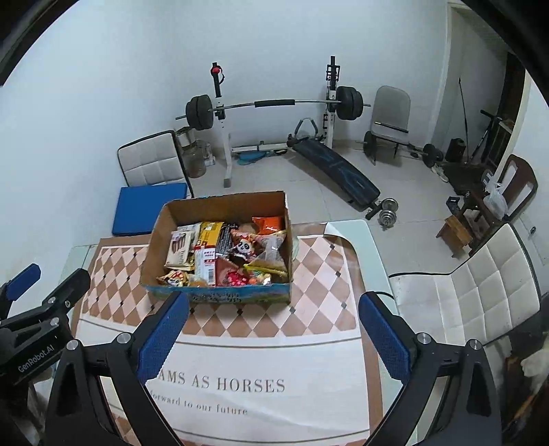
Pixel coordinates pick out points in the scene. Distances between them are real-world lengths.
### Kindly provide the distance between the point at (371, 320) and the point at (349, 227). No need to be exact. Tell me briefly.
Around 53cm, point to point.

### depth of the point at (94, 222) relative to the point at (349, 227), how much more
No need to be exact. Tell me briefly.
Close to 18cm.

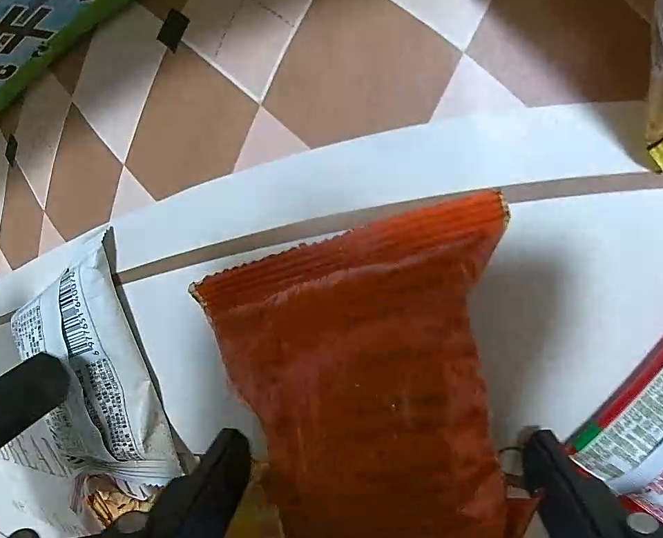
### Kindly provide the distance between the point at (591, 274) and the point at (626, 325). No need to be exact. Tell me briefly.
Around 2cm, point to point.

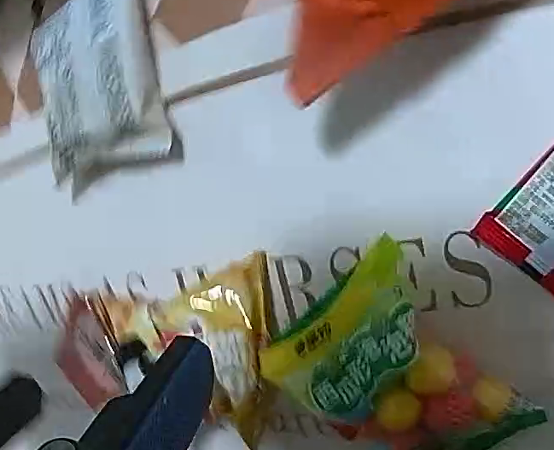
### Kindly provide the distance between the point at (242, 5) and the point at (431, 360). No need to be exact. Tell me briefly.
Around 15cm, point to point.

